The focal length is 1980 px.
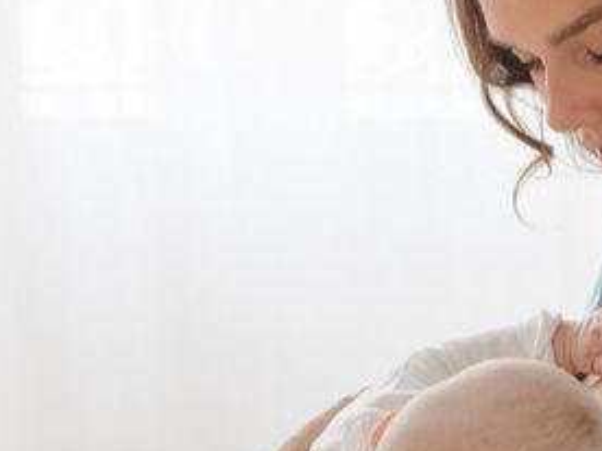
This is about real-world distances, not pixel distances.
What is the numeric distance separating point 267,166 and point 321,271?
18 cm

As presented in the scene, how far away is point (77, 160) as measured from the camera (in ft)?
10.4

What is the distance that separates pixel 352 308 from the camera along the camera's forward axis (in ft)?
10.2

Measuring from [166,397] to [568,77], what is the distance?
6.03 feet

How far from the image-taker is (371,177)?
3.08m

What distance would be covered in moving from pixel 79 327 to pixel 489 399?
1987 mm

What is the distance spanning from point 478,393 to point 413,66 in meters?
1.82

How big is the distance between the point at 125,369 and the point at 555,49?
6.12ft

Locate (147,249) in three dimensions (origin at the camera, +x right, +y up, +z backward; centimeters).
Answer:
(-24, -4, -315)

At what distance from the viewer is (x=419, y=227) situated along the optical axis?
3077mm

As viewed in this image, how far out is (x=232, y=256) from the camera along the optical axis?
3143 millimetres

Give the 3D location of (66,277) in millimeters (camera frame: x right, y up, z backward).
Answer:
(-370, -83, -3184)

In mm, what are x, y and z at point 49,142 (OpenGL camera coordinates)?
(-397, 131, -3178)

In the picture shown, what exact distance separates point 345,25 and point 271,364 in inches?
21.6

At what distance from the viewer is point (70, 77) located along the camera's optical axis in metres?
3.17

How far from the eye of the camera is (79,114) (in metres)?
3.17

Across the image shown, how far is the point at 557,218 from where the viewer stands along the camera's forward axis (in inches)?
119

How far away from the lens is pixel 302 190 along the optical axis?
311 centimetres
